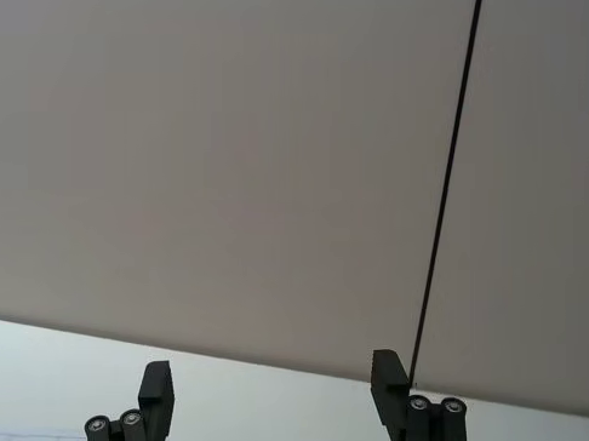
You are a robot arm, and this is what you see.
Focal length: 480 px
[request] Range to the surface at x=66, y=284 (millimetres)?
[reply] 488 millimetres.
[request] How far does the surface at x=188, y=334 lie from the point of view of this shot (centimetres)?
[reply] 48.6 centimetres.
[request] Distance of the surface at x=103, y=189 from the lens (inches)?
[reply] 17.1 inches.
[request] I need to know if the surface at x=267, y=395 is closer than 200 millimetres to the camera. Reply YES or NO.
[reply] NO.
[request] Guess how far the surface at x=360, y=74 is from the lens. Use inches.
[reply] 14.0 inches.
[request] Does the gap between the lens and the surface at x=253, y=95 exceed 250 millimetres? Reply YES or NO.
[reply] YES.
